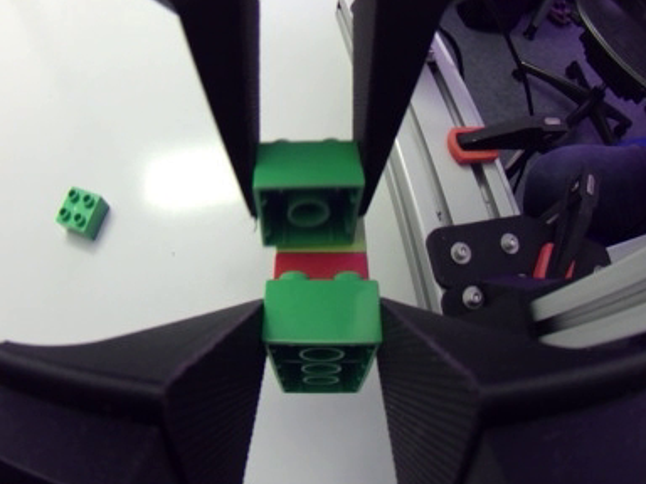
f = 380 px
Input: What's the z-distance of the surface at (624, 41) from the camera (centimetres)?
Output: about 79.6 centimetres
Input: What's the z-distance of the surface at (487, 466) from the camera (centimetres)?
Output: about 3.6 centimetres
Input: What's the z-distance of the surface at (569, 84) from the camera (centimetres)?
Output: about 119.0 centimetres
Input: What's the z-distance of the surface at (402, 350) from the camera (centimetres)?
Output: about 7.9 centimetres
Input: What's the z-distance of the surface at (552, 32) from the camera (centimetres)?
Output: about 153.2 centimetres
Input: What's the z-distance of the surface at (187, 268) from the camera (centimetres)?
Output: about 25.9 centimetres
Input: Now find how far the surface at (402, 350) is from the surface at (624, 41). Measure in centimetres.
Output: about 134.3 centimetres
